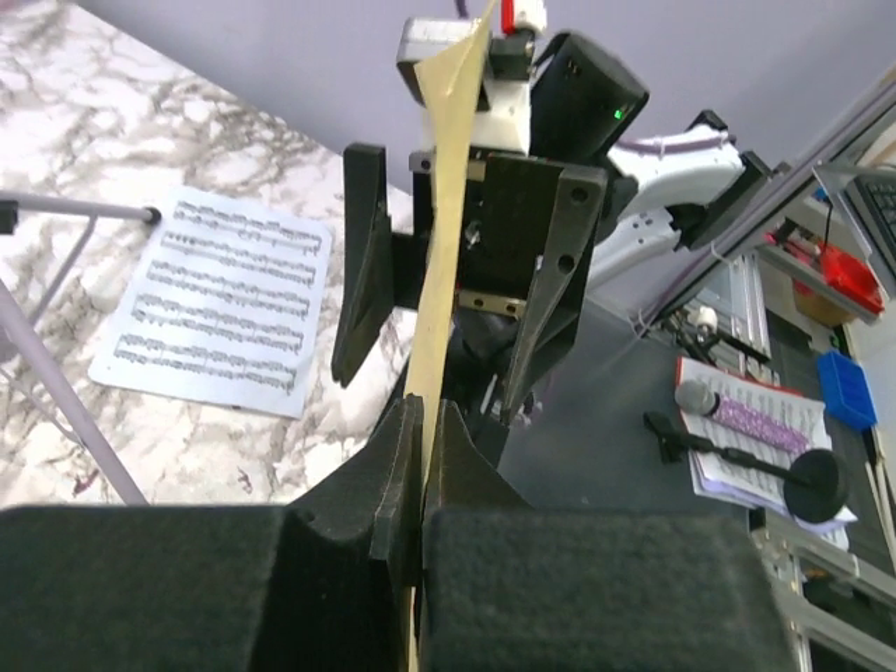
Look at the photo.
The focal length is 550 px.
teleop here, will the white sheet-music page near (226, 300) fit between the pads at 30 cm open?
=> yes
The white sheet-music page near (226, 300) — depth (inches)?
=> 25.1 in
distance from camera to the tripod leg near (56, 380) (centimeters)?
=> 37.3 cm
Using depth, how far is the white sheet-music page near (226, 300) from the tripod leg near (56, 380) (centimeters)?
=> 27.5 cm
